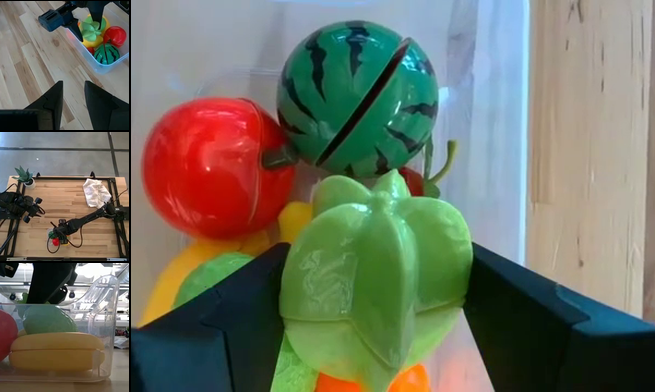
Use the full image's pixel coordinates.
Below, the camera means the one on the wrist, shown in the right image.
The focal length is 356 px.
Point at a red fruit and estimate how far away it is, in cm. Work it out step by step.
Location: (206, 165)
Opposite edges: (142, 168), (292, 168)
Size in pixels = 292 - 142 = 150 px
True size ~ 5.9 cm
Distance = focal length * true size / size in pixels = 356 * 5.9 / 150 = 14.0 cm
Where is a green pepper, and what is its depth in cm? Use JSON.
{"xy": [377, 277], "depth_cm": 8.2}
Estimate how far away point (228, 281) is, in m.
0.077
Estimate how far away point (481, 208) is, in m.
0.189
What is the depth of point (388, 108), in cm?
12.8
